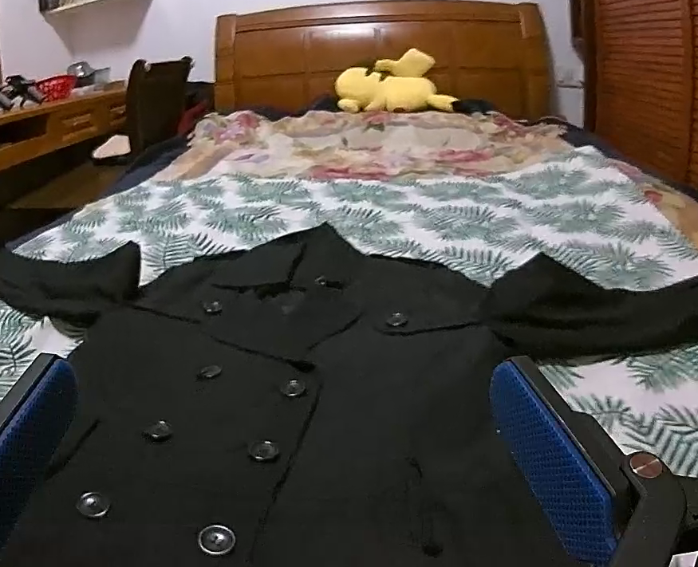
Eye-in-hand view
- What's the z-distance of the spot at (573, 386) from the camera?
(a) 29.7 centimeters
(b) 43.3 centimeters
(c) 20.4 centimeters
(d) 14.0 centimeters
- (b) 43.3 centimeters
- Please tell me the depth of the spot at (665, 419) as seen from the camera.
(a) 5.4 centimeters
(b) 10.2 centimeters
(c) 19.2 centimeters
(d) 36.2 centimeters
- (d) 36.2 centimeters
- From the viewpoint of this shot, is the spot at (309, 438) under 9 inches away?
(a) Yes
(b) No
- (b) No
